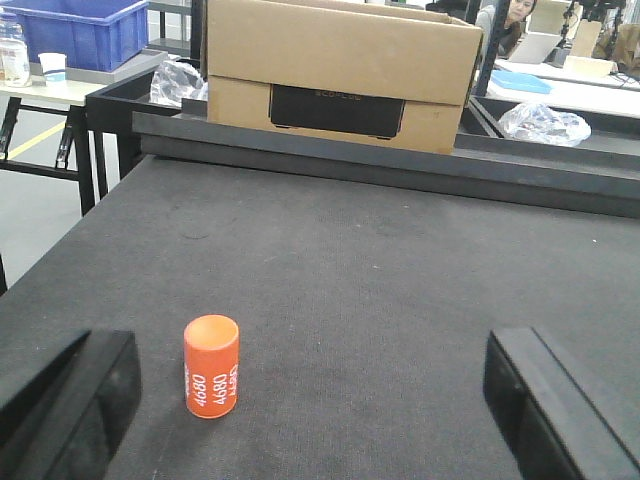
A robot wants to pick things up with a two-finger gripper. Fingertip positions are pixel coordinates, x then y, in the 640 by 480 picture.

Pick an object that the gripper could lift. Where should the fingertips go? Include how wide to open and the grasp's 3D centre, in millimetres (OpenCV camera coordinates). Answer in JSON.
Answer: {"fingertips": [[171, 361], [249, 359]], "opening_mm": 65, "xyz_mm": [-82, 122, 423]}

